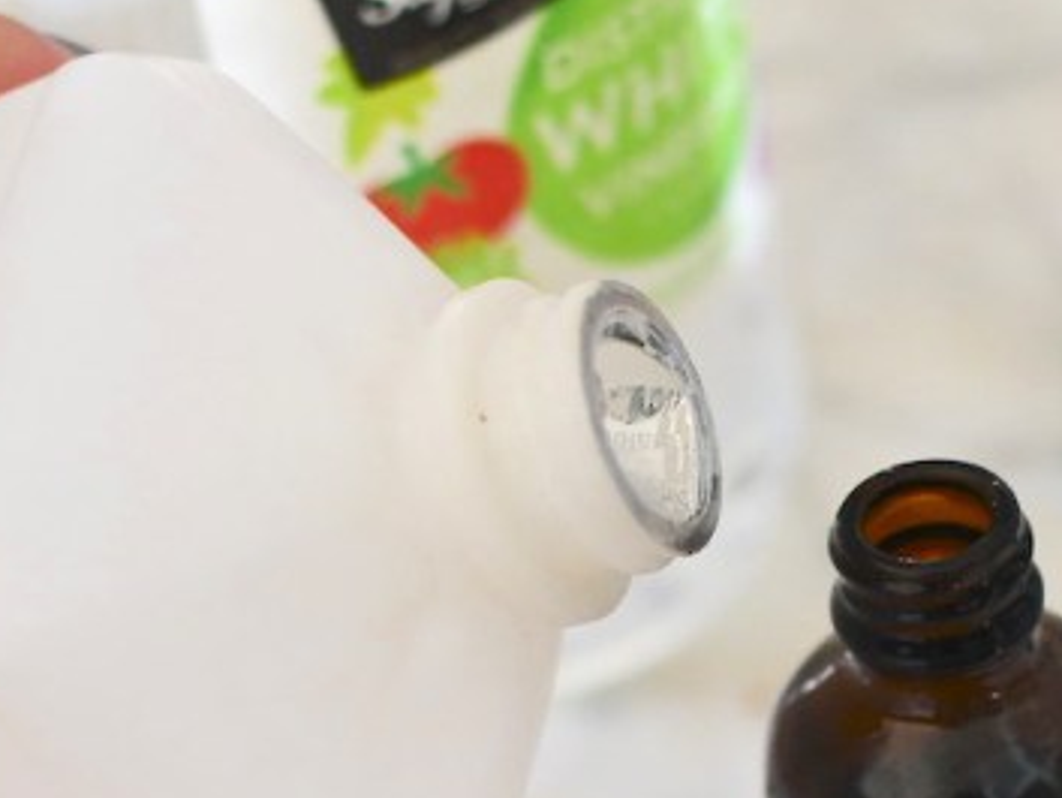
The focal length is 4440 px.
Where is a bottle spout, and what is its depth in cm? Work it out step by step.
Location: (564, 441)
Edge pixels: (482, 284), (636, 576)
Span in pixels = sqrt((636 - 482)^2 + (576 - 284)^2) = 330 px
True span: about 3.1 cm
Distance = focal length * true span / span in pixels = 4440 * 3.1 / 330 = 41.7 cm
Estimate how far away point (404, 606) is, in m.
0.418
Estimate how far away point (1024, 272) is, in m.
0.608
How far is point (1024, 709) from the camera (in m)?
0.438
